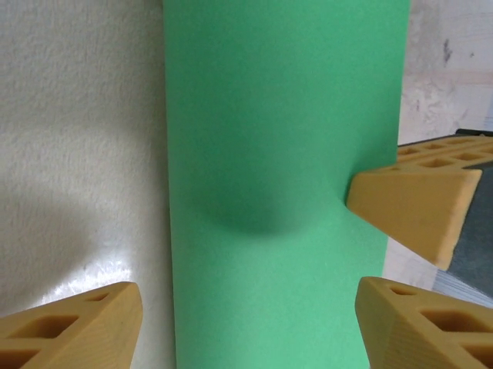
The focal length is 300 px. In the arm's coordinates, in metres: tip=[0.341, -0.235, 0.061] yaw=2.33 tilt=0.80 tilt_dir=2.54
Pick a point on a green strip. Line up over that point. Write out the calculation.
Green strip: at (278, 154)
Spot straight below the gripper: (216, 273)
Offset right in the image ≈ 0.017 m
Offset up in the image ≈ 0.041 m
Image right, in the arm's axes = (cos(yaw), sin(yaw)) = (cos(2.33), sin(2.33)) = (-0.688, 0.725)
Image up, in the arm's axes = (-sin(yaw), cos(yaw)) = (-0.725, -0.688)
Move = offset right × image right + offset up × image up = 0.017 × (-0.688, 0.725) + 0.041 × (-0.725, -0.688) = (-0.041, -0.016) m
New position = tip + move = (0.341, -0.235) + (-0.041, -0.016) = (0.300, -0.251) m
Distance to move = √((-0.041)² + (-0.016)²) = 0.044 m
Lined up to begin with (within 0.02 m)? 0.044 ≥ 0.02, so no
